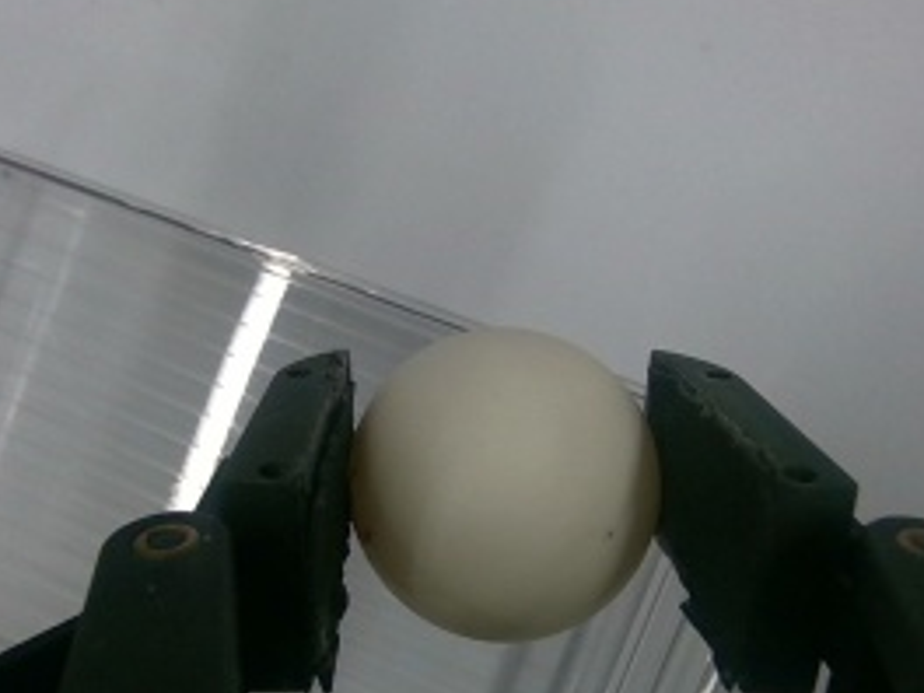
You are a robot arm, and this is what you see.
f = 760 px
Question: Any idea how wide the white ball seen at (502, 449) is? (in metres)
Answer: 0.034 m or so.

